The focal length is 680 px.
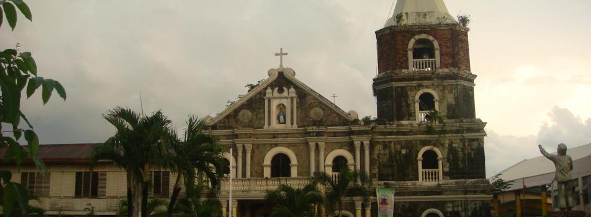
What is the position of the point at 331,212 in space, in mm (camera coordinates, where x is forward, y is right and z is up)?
(27797, 1479, -4236)

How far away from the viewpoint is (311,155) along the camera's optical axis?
30.9 meters

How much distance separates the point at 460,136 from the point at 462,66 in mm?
3316

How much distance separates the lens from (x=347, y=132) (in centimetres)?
3103

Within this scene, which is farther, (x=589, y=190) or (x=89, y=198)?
(x=89, y=198)

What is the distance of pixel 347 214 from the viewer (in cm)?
3027

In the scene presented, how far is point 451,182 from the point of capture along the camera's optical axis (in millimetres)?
30094

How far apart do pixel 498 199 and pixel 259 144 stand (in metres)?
14.9

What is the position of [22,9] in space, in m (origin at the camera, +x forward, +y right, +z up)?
(3.76, -1.51, 0.55)

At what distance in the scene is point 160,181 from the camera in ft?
102

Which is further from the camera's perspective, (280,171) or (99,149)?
(280,171)

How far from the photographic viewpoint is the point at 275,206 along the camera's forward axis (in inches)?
1085

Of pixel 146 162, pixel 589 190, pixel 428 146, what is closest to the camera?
pixel 146 162

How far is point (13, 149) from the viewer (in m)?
3.96

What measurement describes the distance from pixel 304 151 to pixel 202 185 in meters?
5.21

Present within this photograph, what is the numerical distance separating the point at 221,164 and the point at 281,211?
185 inches

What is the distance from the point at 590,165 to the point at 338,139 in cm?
1070

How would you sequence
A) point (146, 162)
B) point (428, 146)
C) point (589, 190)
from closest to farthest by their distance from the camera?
1. point (146, 162)
2. point (589, 190)
3. point (428, 146)

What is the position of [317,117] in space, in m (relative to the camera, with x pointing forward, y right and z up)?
(31.33, 1.01, -0.41)

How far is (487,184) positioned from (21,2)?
2842 centimetres

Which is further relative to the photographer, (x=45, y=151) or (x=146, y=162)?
(x=45, y=151)

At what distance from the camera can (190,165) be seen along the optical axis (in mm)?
19469

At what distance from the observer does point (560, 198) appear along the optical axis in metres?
21.9
